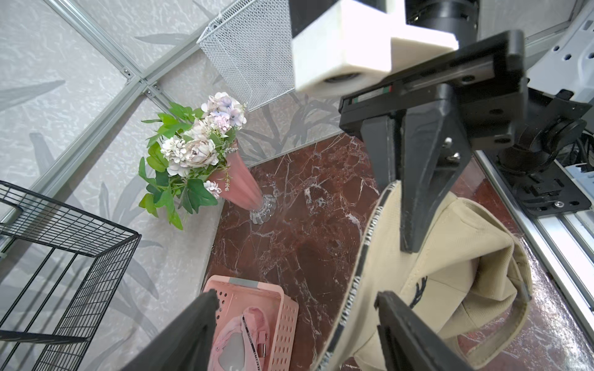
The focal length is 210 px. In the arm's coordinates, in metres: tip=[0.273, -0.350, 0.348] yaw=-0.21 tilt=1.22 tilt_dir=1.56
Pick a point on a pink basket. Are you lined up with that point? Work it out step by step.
Pink basket: pixel (246, 289)
Going straight down, the gripper lands at: (401, 350)
Offset right in the picture ≈ -0.282 m
Offset up in the picture ≈ 0.109 m
Picture right, in the arm's axes = (cos(yaw), sin(yaw)) = (cos(-0.21), sin(-0.21)) = (0.978, -0.208)
Picture up, in the arm's axes = (-sin(yaw), cos(yaw)) = (0.208, 0.978)
Move = offset right × picture right + offset up × picture up = -0.282 × (0.978, -0.208) + 0.109 × (0.208, 0.978) = (-0.253, 0.165) m
Target = tip + move = (0.273, -0.350) + (-0.253, 0.165) = (0.020, -0.185) m
Distance to move = √((-0.253)² + 0.165²) = 0.302 m
Lined up (within 0.02 m)? 0.302 ≥ 0.02, so no
